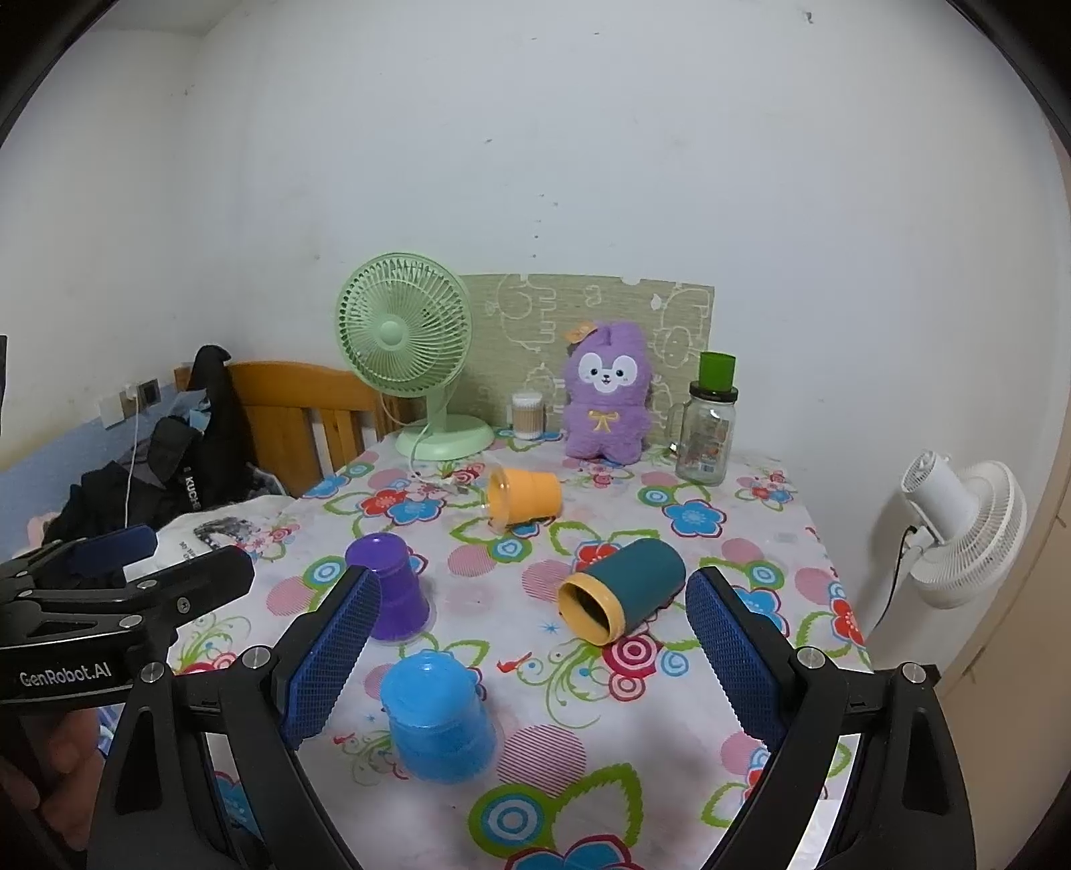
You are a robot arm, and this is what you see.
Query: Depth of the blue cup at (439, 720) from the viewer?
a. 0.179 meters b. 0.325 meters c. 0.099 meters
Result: a. 0.179 meters
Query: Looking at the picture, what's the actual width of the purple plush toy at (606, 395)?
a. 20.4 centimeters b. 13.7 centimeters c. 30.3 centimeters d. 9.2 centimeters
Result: b. 13.7 centimeters
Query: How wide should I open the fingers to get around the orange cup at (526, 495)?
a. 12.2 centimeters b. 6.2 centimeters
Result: b. 6.2 centimeters
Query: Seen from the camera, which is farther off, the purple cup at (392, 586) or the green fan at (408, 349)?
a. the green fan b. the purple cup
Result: a. the green fan
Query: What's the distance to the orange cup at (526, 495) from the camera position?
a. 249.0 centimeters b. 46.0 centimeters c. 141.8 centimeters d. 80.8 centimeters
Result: b. 46.0 centimeters
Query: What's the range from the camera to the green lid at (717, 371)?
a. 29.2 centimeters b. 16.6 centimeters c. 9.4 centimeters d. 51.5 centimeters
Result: d. 51.5 centimeters
